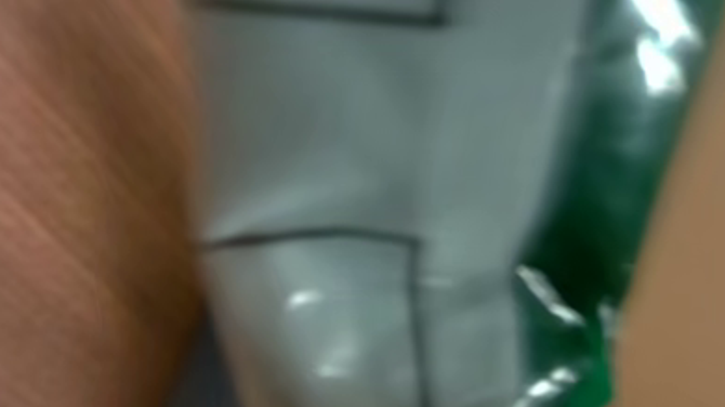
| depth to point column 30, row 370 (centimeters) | 18.1 |
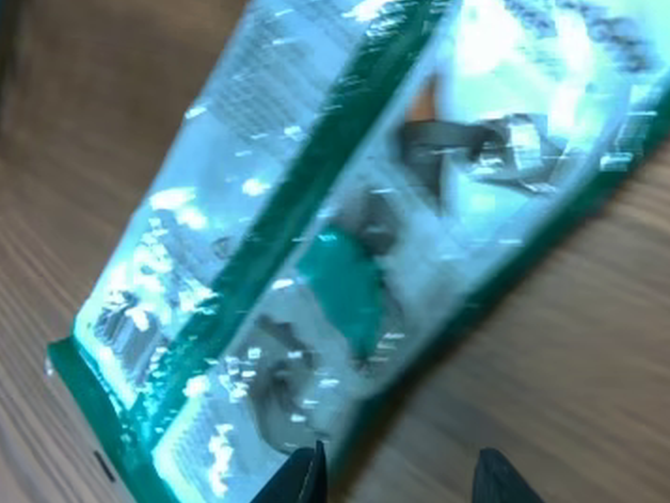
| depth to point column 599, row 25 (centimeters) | 13.8 |
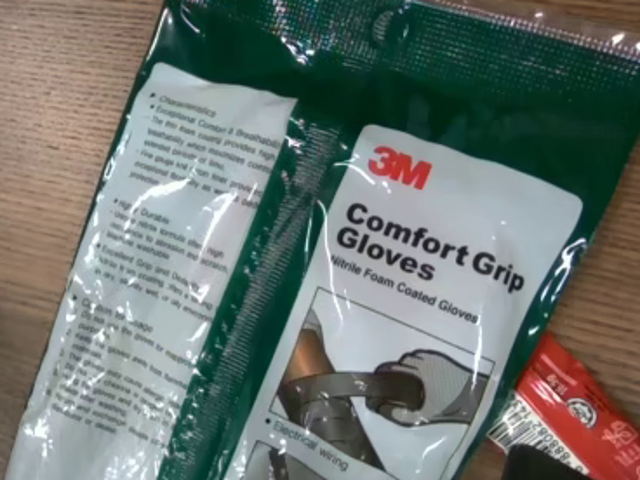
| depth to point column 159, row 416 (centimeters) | 16.3 |
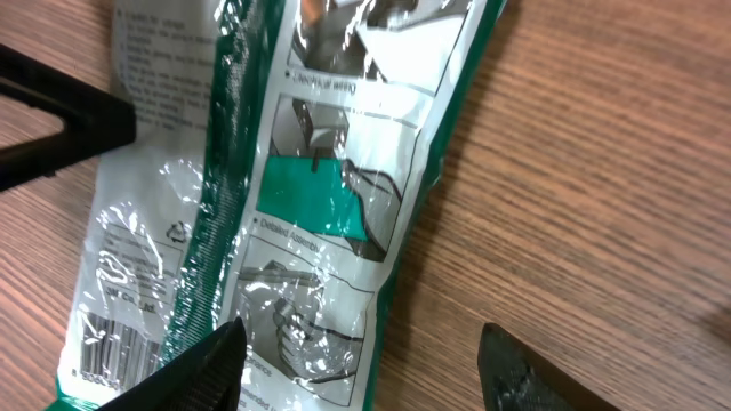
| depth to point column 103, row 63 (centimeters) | 15.0 |
